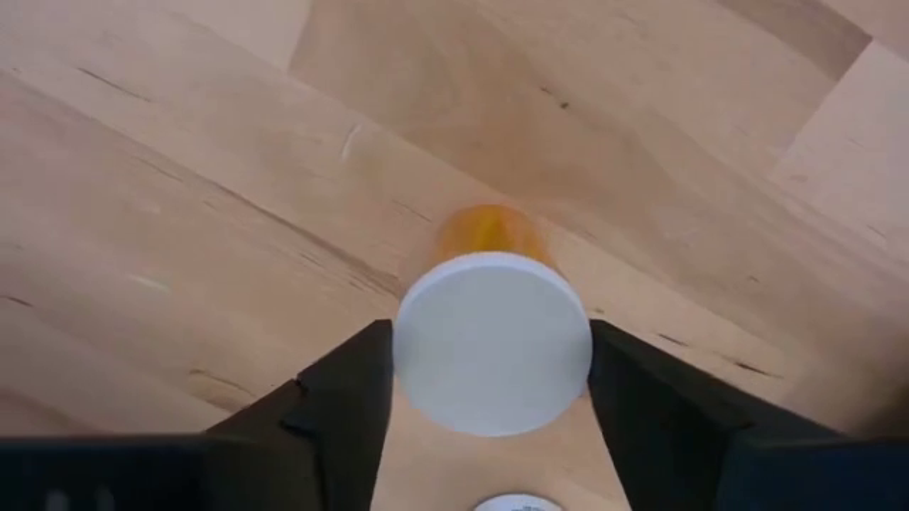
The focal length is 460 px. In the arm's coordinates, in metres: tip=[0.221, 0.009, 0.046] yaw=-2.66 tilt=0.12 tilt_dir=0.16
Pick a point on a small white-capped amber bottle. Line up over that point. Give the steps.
Small white-capped amber bottle: pixel (493, 338)
Going straight down, the gripper lands at: (495, 336)
Gap right in the picture ~ 0.000 m
Gap up in the picture ~ 0.004 m
Picture right, in the arm's axes = (cos(yaw), sin(yaw)) = (cos(-2.66), sin(-2.66)) = (-0.886, -0.463)
Picture up, in the arm's axes = (-sin(yaw), cos(yaw)) = (0.463, -0.886)
Move = gap right * picture right + gap up * picture up = 0.000 * (-0.886, -0.463) + 0.004 * (0.463, -0.886) = (0.002, -0.004) m
Goal = tip + move = (0.221, 0.009) + (0.002, -0.004) = (0.223, 0.005) m
Length of the move = sqrt(0.002**2 + (-0.004)**2) = 0.004 m
Lined up before moving (within 0.02 m)? 0.004 < 0.02, so yes
